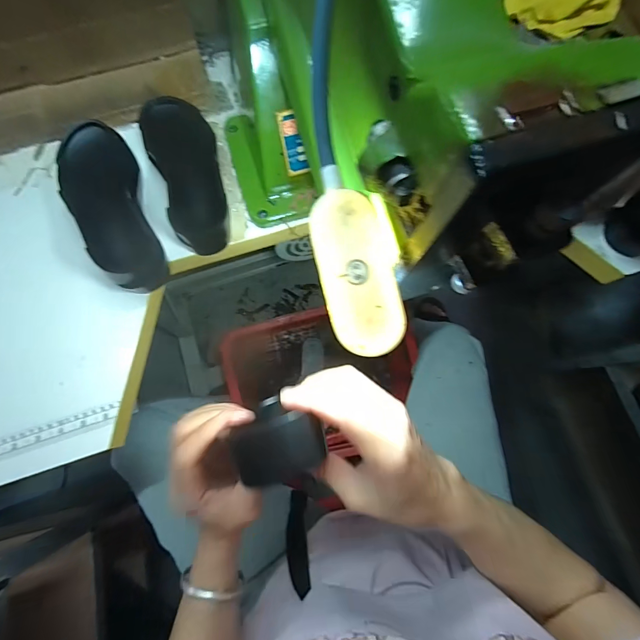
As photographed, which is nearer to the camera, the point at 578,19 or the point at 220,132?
the point at 220,132

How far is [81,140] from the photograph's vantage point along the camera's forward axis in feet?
1.451

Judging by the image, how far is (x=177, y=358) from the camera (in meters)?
1.035

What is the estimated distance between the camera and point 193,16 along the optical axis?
49.5 centimetres

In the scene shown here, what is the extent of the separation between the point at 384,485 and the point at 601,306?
1.194m

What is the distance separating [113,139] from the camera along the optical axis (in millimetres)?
451

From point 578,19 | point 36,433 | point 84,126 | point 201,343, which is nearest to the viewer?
point 36,433

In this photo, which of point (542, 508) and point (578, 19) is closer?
point (578, 19)

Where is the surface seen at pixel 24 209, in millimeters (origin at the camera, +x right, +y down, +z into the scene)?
(-406, -152, 454)

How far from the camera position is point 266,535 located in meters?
0.490

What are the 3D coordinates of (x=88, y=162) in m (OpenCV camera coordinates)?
(-0.308, -0.209, 0.439)

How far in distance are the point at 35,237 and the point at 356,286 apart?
49.9 centimetres

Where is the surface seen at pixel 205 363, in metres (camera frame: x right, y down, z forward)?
(-0.354, 0.131, 1.069)

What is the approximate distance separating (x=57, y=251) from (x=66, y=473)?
85.2 cm

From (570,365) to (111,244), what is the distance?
1.011m

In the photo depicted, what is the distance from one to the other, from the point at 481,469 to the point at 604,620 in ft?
0.863

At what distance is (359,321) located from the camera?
0.171m

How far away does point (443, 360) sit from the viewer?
648 millimetres

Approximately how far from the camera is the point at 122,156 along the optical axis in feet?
1.447

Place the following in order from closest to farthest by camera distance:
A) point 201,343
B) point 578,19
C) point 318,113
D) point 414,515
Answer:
point 318,113
point 414,515
point 578,19
point 201,343

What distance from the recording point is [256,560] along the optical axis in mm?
476

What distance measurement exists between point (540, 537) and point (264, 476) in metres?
0.252

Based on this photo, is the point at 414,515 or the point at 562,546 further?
the point at 562,546
